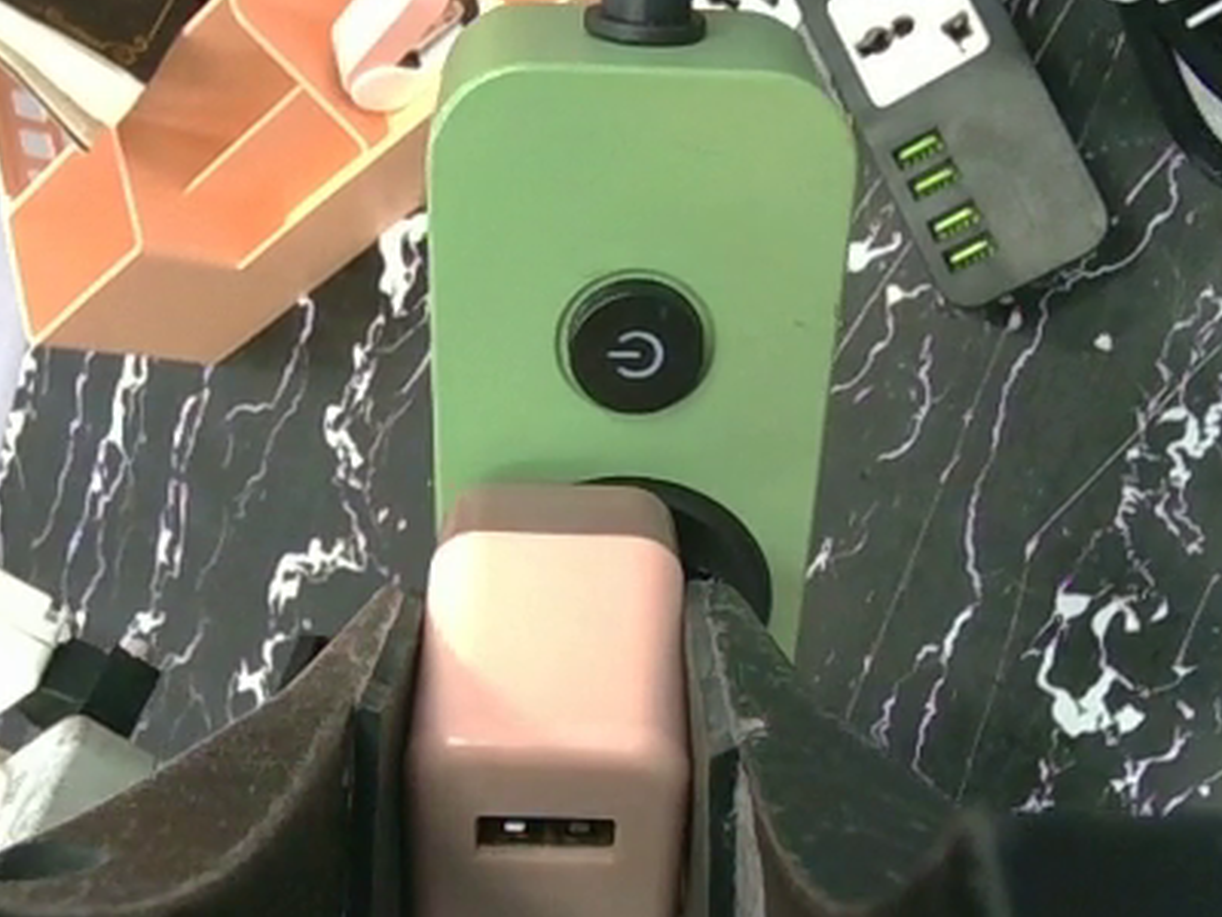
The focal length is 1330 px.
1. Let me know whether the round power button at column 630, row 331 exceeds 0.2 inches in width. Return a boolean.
true
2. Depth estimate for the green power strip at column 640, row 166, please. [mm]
About 134 millimetres.
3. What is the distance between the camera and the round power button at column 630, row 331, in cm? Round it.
Approximately 14 centimetres.
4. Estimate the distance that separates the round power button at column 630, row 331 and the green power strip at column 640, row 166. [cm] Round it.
Estimated: 2 centimetres.
